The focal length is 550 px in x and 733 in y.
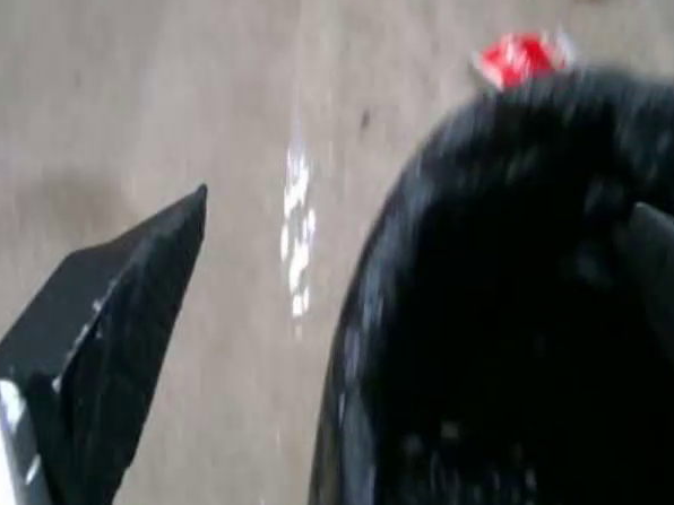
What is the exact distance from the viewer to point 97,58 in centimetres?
53.8

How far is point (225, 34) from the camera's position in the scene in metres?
0.582

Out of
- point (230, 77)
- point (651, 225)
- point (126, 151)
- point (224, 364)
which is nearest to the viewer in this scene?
point (651, 225)

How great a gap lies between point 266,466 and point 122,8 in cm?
37.9

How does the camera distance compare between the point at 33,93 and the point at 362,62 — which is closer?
the point at 33,93

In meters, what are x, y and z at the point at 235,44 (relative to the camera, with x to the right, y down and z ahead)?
(-0.104, -0.163, 0.579)

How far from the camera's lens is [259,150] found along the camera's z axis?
1.737ft

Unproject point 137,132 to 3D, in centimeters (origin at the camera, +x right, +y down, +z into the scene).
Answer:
(-18.0, -8.3, 51.3)

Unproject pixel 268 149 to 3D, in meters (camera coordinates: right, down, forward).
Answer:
(-0.063, -0.074, 0.531)

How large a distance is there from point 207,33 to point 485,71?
0.992 ft

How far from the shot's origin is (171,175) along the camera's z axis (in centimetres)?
50.3

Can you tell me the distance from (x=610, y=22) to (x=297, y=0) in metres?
0.423

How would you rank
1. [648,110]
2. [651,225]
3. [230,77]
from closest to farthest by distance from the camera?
[651,225], [648,110], [230,77]

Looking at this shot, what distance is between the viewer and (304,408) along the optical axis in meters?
0.435

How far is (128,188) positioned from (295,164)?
149mm

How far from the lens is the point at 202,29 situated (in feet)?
1.899

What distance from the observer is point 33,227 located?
1.515 ft

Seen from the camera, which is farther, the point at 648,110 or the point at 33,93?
the point at 33,93

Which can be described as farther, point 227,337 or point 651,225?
point 227,337

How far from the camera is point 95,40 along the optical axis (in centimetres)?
54.6

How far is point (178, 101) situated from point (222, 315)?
0.579ft

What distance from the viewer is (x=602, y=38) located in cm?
69.4
